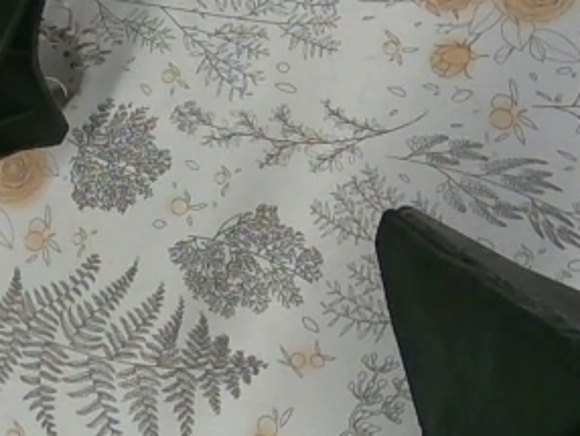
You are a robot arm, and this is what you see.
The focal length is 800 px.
<question>Note to self: check how much farther pixel (88, 228) is from the camera than pixel (424, 301).</question>
<answer>Pixel (88, 228) sits deeper in the scene than pixel (424, 301), by 27.9 centimeters.</answer>
<question>How far is pixel (570, 173) from pixel (88, 228)?</question>
<answer>The segment joining pixel (570, 173) and pixel (88, 228) has a length of 23.8 centimeters.</answer>
<question>How far away from the viewer does pixel (240, 414) sit?</question>
<answer>Measured from the camera, pixel (240, 414) is 38.9 centimeters away.</answer>
<question>How far back from the lens is pixel (558, 19)?</question>
<answer>The distance between the lens and pixel (558, 19) is 40.7 centimeters.</answer>
<question>From the camera, how far is pixel (43, 341)?</question>
<answer>The distance between the camera and pixel (43, 341) comes out to 40.5 centimeters.</answer>
<question>What depth would a depth sensor at the camera report for pixel (570, 173)?</question>
<answer>As far as I can tell, pixel (570, 173) is 39.4 centimeters from the camera.</answer>
<question>What distance separates pixel (114, 226) from the camera?</question>
<answer>The z-distance from the camera to pixel (114, 226) is 41.2 centimeters.</answer>
